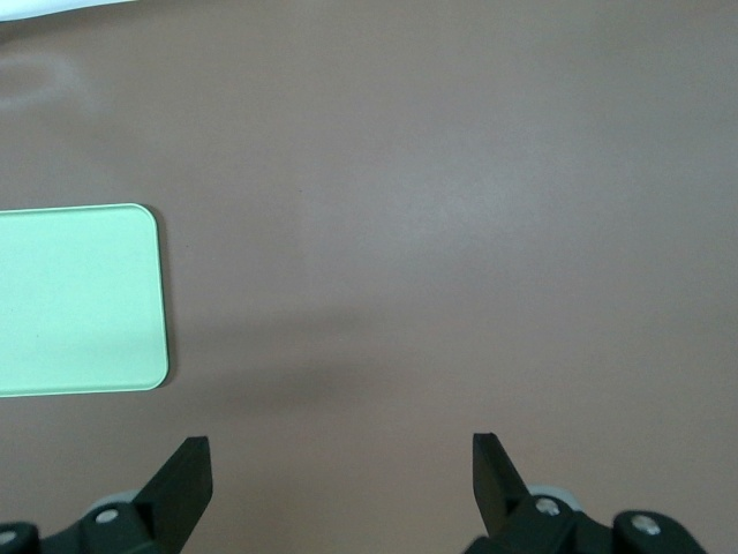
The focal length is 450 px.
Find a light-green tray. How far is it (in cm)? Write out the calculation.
Location: (83, 329)
Edge pixels: (76, 207), (84, 392)
Apparent span = √((84 - 76)² + (392 - 207)²) = 185 px
True span ≈ 26.7 cm
Distance = focal length × true span / apparent span = 450 × 26.7 / 185 = 64.9 cm
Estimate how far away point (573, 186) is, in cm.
61.4
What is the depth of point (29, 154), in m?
0.629
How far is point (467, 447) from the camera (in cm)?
64.3
